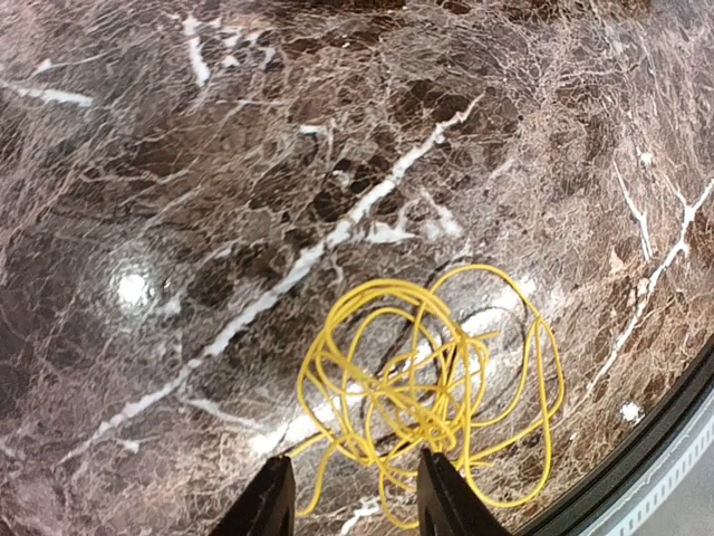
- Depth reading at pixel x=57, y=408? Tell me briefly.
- Its depth is about 13.8 cm.
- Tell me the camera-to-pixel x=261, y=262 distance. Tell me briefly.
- It's about 15.4 cm away.
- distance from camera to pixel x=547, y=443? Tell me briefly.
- About 18.6 cm from the camera.
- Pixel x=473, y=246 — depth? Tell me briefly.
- 17.0 cm.
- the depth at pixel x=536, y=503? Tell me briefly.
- I'd say 18.9 cm.
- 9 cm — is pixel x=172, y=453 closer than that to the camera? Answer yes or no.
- No.
